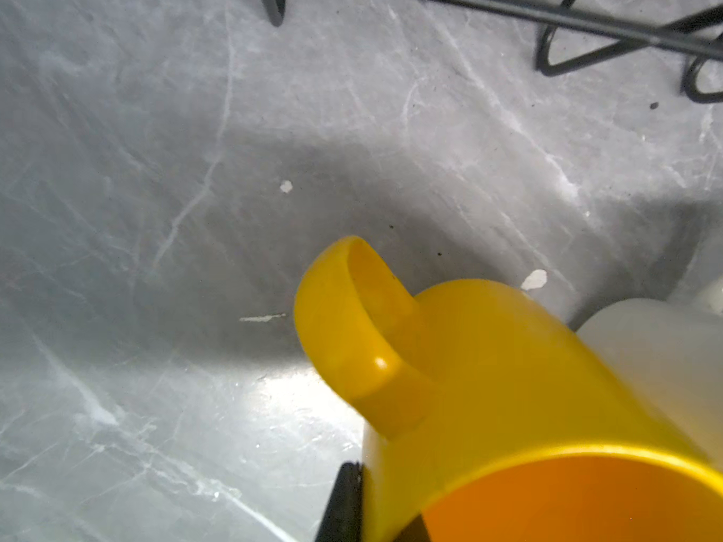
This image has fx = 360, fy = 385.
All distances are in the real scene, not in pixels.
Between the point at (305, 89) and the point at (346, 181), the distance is 3.6 cm.
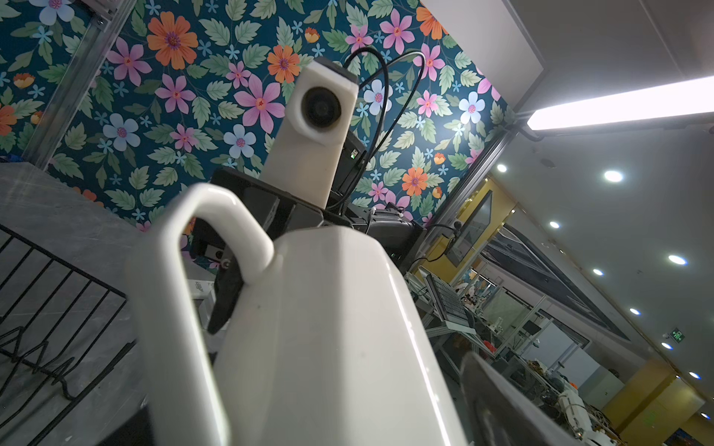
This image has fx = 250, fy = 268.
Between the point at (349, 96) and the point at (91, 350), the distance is 52.2 cm.
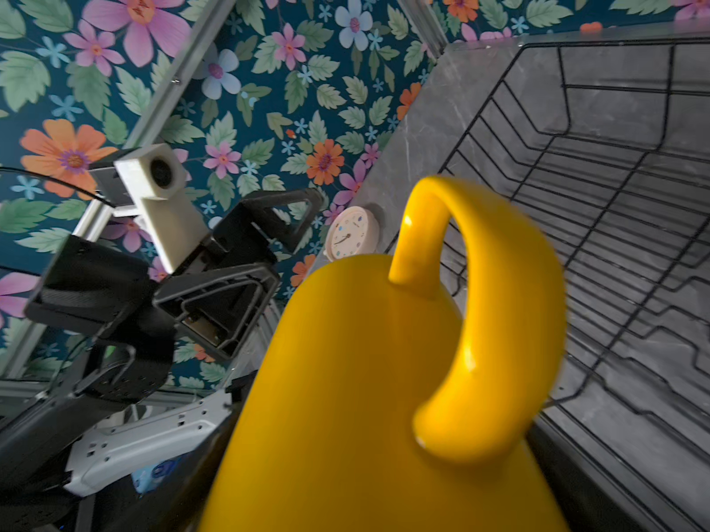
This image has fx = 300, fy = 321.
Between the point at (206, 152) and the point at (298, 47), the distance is 27.0 cm.
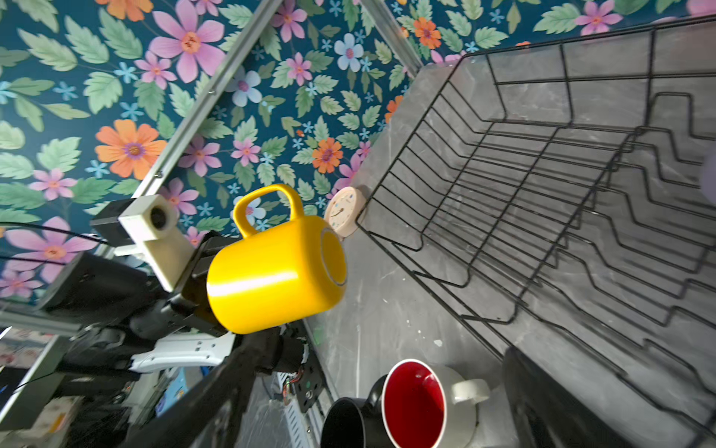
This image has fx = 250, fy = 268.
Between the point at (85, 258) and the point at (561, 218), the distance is 53.2 cm.
